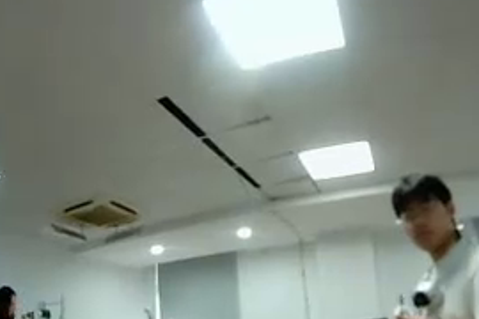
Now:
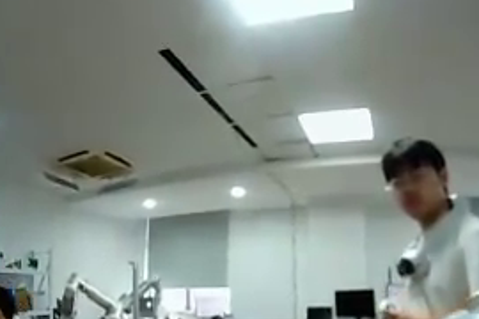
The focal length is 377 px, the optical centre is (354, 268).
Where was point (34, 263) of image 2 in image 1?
[47, 313]
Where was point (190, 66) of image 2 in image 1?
[189, 112]
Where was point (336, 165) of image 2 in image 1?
[339, 199]
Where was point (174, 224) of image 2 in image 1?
[183, 268]
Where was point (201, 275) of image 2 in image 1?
[214, 317]
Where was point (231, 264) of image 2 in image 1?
[243, 304]
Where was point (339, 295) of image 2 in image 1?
out of view
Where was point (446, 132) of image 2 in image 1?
[443, 156]
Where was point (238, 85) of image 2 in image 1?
[238, 128]
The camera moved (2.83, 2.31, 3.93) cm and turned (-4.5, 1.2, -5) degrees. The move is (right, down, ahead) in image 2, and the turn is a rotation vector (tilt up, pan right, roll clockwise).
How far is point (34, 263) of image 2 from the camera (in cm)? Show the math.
Match in image 1: (47, 313)
Lens distortion: too large to triangulate
Depth by eye ≈ 336.4 cm
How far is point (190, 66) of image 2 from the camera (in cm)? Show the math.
Match in image 1: (189, 112)
Lens distortion: too large to triangulate
Depth by eye ≈ 201.5 cm
